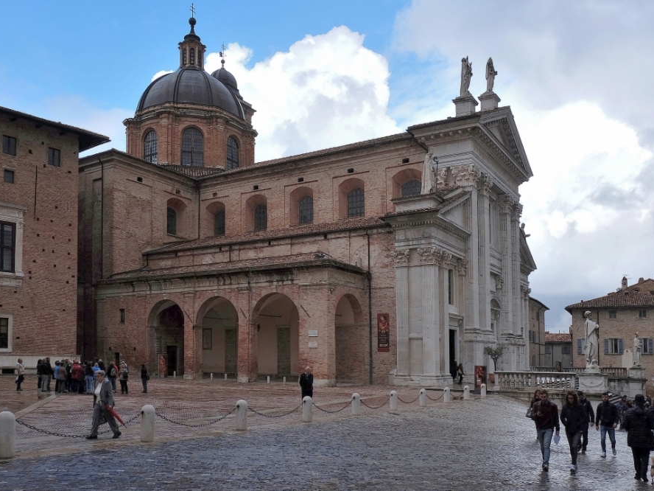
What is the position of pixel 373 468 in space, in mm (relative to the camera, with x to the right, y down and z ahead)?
(673, 3210, 10329)

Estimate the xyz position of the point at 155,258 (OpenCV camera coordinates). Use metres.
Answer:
(-8.99, 0.68, 37.39)

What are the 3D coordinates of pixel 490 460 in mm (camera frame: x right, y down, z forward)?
(2652, 3492, 11698)

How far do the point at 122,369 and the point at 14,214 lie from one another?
10802 mm

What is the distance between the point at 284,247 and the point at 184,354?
22.2 feet

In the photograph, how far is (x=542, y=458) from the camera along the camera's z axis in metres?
11.8

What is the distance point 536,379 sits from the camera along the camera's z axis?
27.6 meters

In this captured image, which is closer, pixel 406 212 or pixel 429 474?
pixel 429 474

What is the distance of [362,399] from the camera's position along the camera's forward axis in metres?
22.2

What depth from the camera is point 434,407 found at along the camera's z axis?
828 inches

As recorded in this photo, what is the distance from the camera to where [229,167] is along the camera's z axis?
152 feet

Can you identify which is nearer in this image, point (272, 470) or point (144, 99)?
point (272, 470)

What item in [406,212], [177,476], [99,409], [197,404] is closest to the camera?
[177,476]

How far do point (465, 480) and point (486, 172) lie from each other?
25.7 meters

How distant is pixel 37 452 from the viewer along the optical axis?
10.7 m

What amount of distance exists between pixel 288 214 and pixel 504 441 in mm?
24303

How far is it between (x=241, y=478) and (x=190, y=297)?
77.6 feet

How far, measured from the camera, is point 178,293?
32835 mm

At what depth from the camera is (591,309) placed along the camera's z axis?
54.0 metres

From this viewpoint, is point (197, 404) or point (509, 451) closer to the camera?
point (509, 451)

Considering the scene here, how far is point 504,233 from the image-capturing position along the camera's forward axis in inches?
1497

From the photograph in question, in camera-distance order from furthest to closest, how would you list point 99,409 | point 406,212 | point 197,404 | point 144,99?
1. point 144,99
2. point 406,212
3. point 197,404
4. point 99,409

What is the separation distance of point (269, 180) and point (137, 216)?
7195 mm
